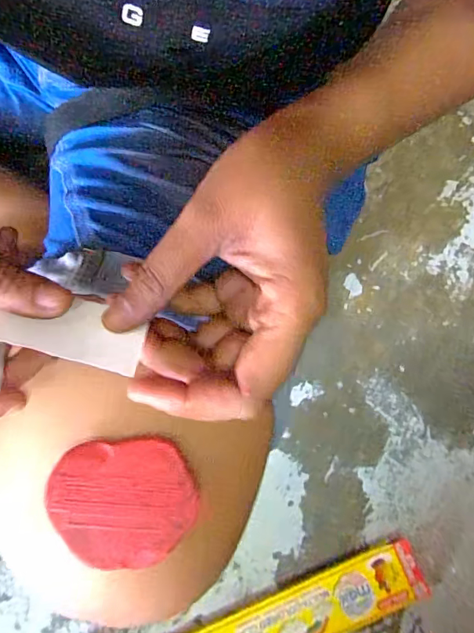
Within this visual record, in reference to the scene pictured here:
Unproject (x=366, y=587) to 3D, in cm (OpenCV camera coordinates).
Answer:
(11.0, 23.1, 41.4)

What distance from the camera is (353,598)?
0.413 m

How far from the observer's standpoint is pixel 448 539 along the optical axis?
1.457 ft

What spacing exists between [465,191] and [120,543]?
1.667 feet

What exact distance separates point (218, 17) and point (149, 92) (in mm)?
65

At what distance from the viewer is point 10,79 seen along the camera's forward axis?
0.340 metres

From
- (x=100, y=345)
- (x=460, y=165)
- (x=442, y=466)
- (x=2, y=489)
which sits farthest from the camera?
(x=460, y=165)

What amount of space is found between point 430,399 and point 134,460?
1.187 ft

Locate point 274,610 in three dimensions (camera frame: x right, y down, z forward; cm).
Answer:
(2.9, 24.9, 40.6)

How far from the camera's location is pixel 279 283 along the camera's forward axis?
6.46 inches

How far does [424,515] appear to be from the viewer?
17.54 inches

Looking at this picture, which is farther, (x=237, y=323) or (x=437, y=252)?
(x=437, y=252)

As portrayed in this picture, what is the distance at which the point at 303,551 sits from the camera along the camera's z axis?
0.425 m

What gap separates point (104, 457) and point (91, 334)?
0.055 meters

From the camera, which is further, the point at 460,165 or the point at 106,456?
the point at 460,165

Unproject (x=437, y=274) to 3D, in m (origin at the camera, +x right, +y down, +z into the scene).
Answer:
(0.214, -0.048, 0.491)

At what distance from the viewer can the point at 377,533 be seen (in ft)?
1.422

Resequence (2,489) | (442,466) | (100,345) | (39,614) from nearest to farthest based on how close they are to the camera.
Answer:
(100,345)
(2,489)
(39,614)
(442,466)

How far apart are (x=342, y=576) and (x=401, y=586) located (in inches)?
2.04

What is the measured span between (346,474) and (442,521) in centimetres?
9.7

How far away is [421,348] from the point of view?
473 mm

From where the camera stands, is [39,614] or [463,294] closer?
[39,614]

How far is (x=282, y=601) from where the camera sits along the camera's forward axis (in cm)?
40.9
